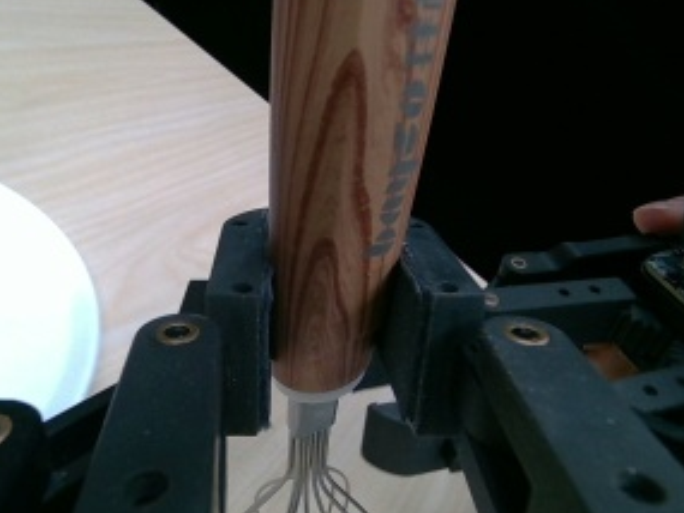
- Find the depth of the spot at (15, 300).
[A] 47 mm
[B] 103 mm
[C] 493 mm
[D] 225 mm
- D
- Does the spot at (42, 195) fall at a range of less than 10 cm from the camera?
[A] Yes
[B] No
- B
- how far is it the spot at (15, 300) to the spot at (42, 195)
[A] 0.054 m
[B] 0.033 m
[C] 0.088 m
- C
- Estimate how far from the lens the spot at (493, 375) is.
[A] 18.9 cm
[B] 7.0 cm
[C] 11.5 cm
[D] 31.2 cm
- B
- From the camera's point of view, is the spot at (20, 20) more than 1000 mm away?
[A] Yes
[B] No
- B
